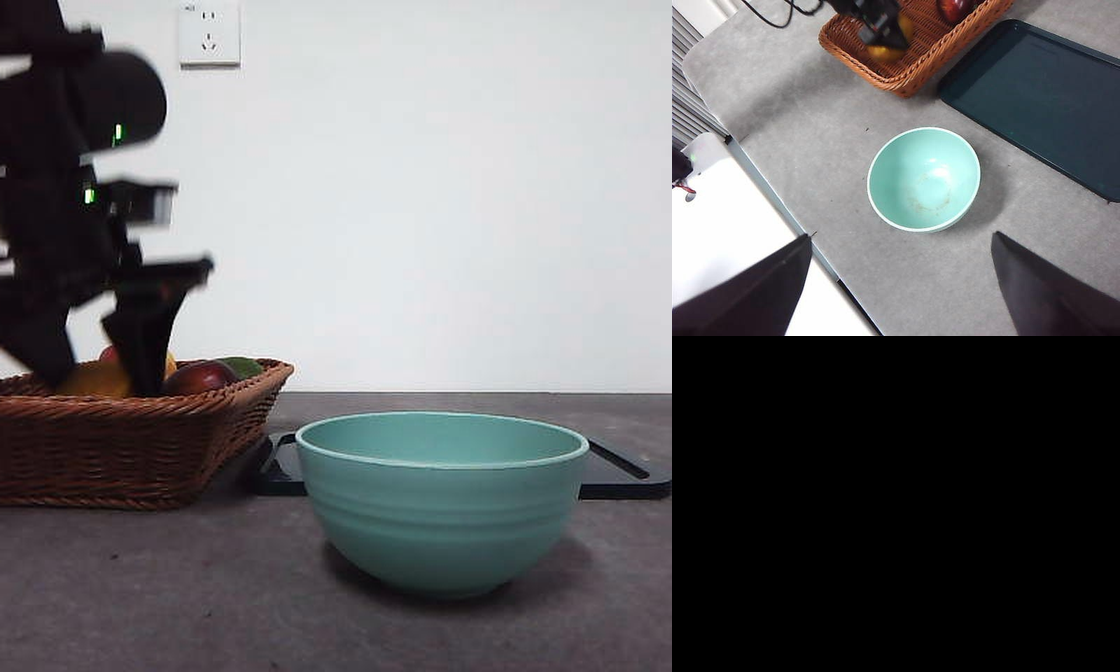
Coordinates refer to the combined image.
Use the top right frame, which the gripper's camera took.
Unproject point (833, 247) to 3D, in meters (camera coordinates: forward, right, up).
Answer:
(0.378, -0.082, -0.096)

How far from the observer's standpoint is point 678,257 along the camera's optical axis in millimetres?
434

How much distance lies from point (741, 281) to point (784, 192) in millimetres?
368

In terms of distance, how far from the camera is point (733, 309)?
0.07 metres

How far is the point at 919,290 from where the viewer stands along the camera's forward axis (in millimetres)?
330

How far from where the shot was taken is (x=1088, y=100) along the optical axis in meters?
0.37

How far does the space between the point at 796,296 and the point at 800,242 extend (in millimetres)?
18

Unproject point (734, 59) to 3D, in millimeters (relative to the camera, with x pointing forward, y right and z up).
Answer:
(607, -320, 205)

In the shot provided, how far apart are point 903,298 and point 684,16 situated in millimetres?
1398

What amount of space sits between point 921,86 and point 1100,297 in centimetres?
40.4

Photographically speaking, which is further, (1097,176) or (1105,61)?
(1105,61)

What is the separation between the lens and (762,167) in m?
0.46

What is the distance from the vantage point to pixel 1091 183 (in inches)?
12.82

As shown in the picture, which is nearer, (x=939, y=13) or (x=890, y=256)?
(x=890, y=256)

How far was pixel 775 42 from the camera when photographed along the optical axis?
0.60 metres

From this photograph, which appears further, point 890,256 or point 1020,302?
point 890,256

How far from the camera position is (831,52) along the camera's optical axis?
45.8 cm
